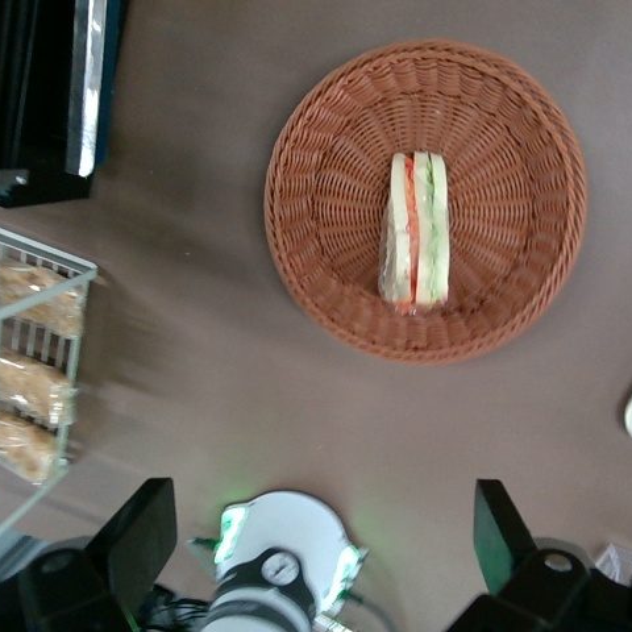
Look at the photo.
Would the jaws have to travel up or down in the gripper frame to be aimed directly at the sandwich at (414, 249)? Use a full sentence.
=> To aim directly at the sandwich at (414, 249), the end effector must shift, in its own frame, up.
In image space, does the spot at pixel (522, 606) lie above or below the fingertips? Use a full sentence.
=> The spot at pixel (522, 606) appears below the fingertips in the image.
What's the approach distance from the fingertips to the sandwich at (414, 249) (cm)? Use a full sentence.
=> The forward distance from the fingertips along the gripper's pointing direction to the sandwich at (414, 249) is 28.7cm.
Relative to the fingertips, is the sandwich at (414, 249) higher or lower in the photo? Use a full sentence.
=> In the photo, the sandwich at (414, 249) appears higher than the fingertips.
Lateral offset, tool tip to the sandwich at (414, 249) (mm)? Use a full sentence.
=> The left/right gap between the gripper fingers and the sandwich at (414, 249) measures 54mm right.
